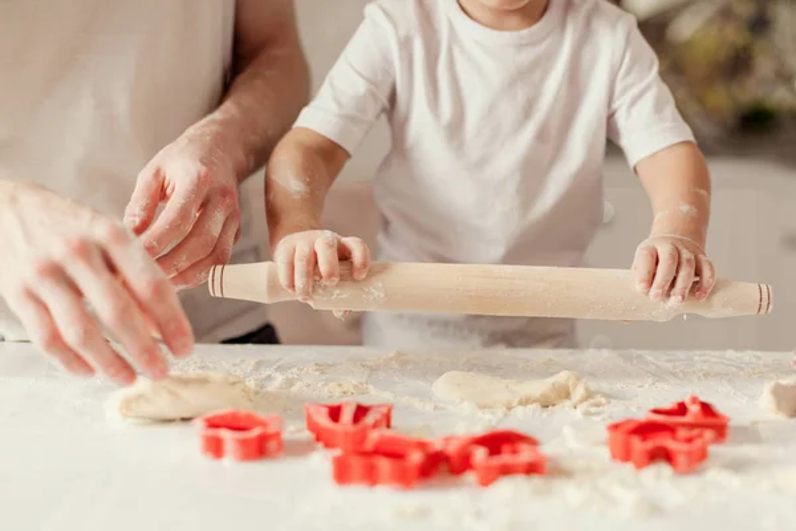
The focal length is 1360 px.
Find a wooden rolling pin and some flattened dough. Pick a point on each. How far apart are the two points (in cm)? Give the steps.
Wooden rolling pin: at (490, 294), depth ~ 99.6 cm
Flattened dough: at (510, 390), depth ~ 99.7 cm
Difference across the image ~ 7.3 cm
Depth difference = 99.7 - 99.6 = 0.1 cm
Total distance = sqrt(difference across the image**2 + depth difference**2) = sqrt(7.3**2 + 0.1**2) = 7.3 cm
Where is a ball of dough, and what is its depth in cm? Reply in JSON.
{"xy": [181, 397], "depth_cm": 94.2}
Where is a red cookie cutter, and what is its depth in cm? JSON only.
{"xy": [388, 461], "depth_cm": 85.5}
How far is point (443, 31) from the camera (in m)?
1.27
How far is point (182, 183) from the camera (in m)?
1.03
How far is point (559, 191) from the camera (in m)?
1.27
